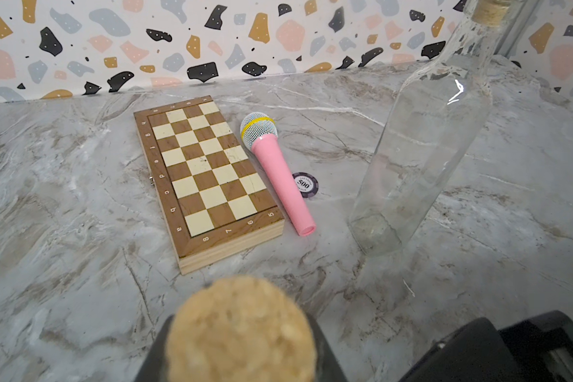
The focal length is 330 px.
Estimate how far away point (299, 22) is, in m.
0.596
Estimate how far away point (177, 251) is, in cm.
32.8
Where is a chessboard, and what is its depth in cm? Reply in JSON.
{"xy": [223, 213], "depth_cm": 36.1}
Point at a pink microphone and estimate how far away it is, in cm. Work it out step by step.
Position in the image: (259, 130)
Endpoints: (251, 113), (300, 235)
Apparent size = sqrt((300 - 251)**2 + (235 - 113)**2) = 131 px
Physical size ~ 16.4 cm
Depth = focal length * physical size / apparent size = 330 * 16.4 / 131 = 41.3 cm
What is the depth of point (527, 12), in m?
0.672
